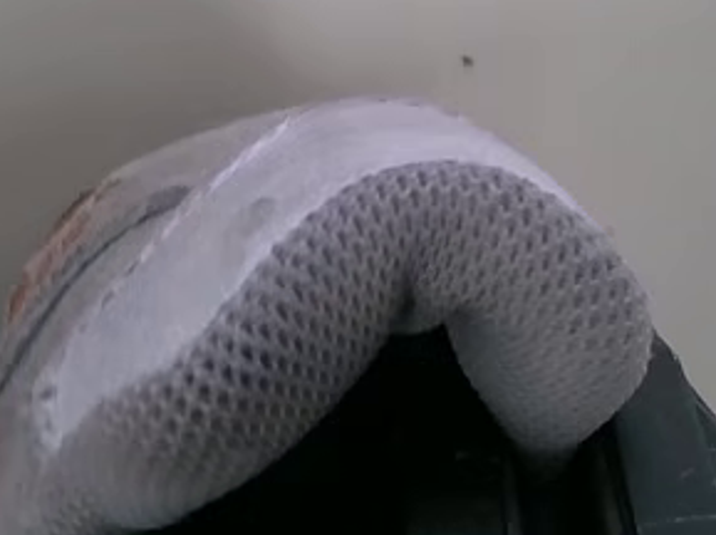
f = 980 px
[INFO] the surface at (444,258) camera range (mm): 61
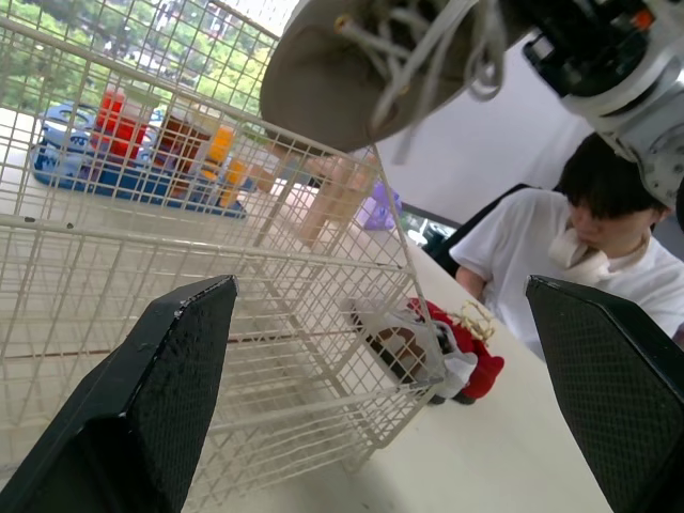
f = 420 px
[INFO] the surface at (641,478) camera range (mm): 64
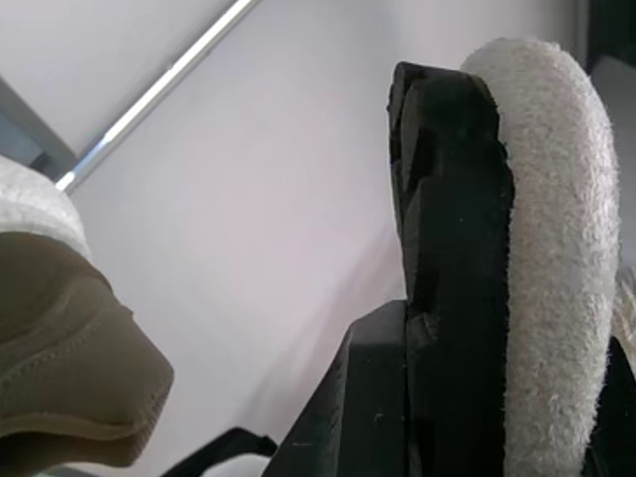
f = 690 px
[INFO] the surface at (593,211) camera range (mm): 62
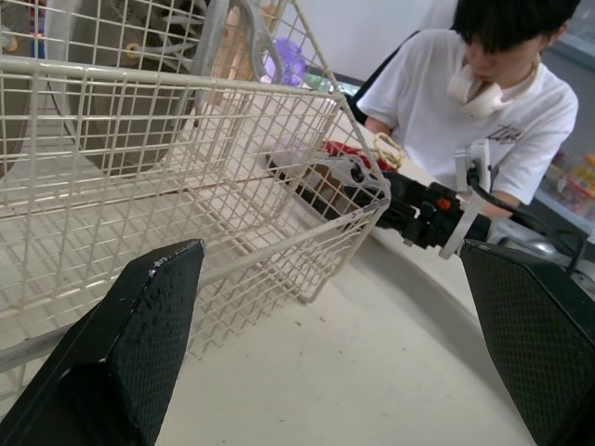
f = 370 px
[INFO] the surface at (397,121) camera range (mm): 1041
